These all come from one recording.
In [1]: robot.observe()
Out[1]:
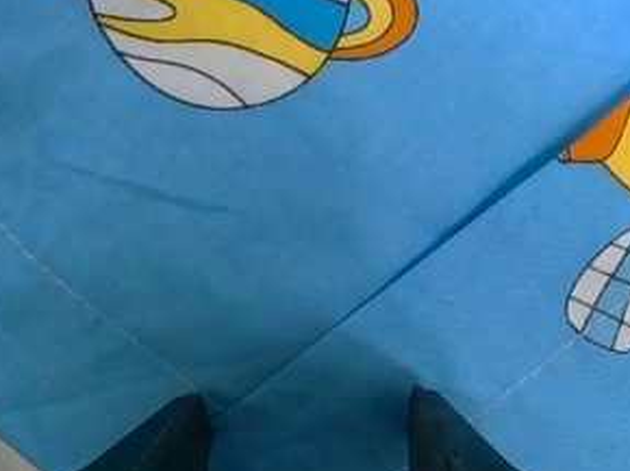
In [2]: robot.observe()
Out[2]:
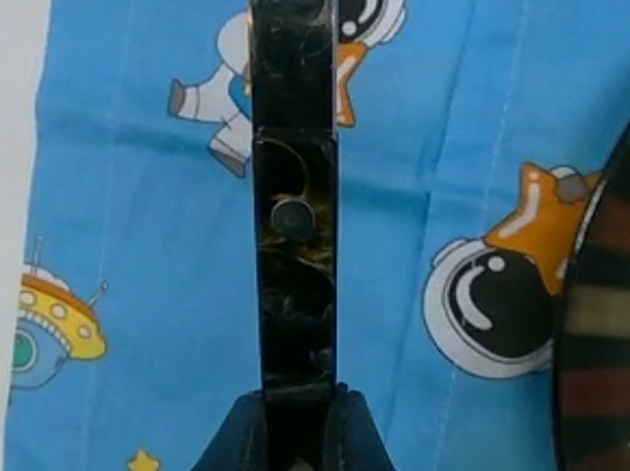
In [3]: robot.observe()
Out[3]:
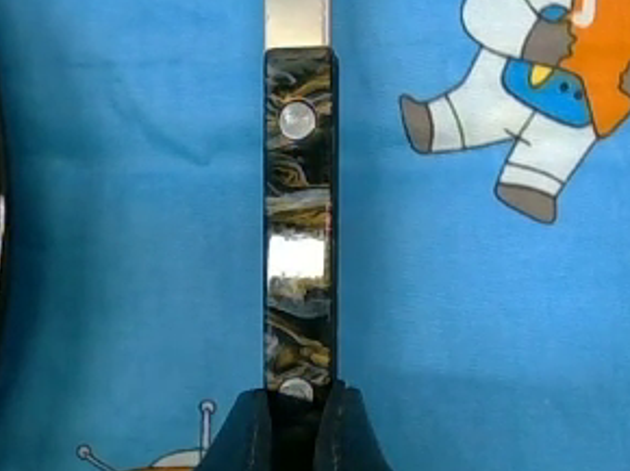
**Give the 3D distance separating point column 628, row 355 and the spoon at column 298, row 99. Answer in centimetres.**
They're about 7.6 cm apart.

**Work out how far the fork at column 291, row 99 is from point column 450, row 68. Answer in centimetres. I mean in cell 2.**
The distance is about 11.1 cm.

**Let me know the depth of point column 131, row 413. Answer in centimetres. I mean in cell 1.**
Around 15.1 cm.

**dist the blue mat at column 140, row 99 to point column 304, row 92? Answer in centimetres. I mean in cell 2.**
~14.4 cm

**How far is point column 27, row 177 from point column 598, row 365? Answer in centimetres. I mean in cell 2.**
About 17.7 cm.

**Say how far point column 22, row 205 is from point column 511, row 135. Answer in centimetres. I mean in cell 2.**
approx 14.9 cm

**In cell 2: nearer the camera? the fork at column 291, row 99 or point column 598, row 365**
The fork at column 291, row 99 is in front.

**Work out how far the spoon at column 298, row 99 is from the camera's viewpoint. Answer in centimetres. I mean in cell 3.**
Roughly 14.6 cm from the viewpoint.

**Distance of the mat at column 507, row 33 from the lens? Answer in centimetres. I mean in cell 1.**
It's 14.2 cm away.

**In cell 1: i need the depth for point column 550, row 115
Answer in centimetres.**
It's 14.5 cm away.

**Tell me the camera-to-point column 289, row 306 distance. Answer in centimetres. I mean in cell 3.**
It's about 14.3 cm away.

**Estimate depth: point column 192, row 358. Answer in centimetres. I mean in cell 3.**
Its depth is about 16.7 cm.

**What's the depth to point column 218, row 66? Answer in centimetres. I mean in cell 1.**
Close to 14.1 cm.

